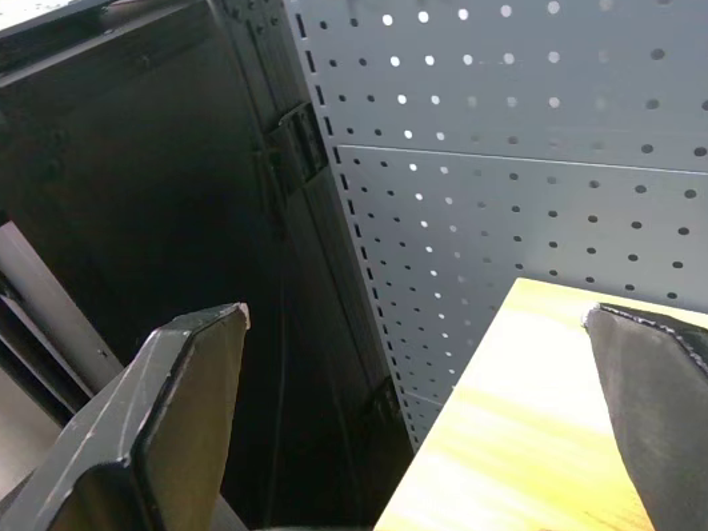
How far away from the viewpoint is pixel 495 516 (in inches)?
11.04

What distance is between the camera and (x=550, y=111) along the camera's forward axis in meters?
0.347

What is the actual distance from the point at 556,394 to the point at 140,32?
43.4cm

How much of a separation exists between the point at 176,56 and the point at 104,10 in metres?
0.076

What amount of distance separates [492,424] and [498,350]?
6.9 centimetres

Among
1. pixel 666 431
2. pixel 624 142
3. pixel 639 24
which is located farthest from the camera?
pixel 624 142

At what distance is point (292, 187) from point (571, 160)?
0.337 meters

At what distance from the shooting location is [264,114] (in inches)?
22.21

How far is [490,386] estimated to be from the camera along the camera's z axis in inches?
13.95

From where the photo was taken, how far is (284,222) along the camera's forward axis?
614mm

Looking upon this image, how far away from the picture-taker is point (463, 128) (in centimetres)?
39.5

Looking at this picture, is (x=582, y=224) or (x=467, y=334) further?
(x=467, y=334)

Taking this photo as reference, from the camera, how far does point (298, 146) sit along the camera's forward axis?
0.608m

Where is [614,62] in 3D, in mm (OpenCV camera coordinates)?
(153, -120, 304)

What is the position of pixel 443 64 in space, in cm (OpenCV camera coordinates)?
(6.2, -14.0, 36.9)

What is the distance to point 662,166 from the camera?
1.080 ft

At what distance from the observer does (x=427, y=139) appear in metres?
0.423

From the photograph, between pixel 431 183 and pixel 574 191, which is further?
pixel 431 183

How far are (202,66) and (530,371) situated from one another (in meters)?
0.395

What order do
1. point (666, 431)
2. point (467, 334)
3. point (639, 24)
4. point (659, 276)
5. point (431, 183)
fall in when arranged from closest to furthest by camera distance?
point (666, 431)
point (639, 24)
point (659, 276)
point (431, 183)
point (467, 334)

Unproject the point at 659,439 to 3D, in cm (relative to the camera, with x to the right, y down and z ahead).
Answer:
(4.7, 2.7, 7.8)

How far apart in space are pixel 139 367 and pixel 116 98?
16.80 inches

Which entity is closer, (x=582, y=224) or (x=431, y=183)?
(x=582, y=224)
